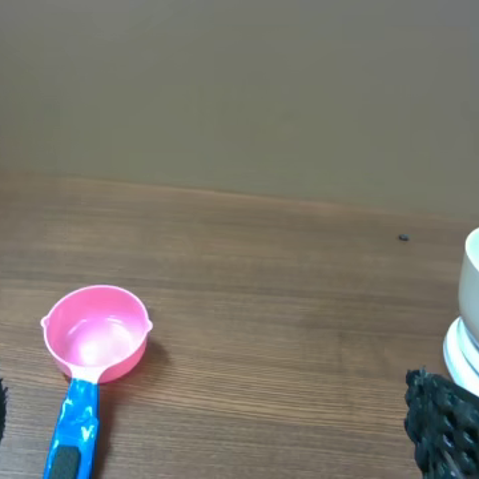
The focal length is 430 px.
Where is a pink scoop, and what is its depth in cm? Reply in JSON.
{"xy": [97, 325], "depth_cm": 32.8}
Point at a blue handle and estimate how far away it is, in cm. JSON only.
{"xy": [76, 427], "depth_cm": 25.3}
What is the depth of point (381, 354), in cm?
35.8
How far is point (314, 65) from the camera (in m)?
0.536
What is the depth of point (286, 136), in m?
0.583
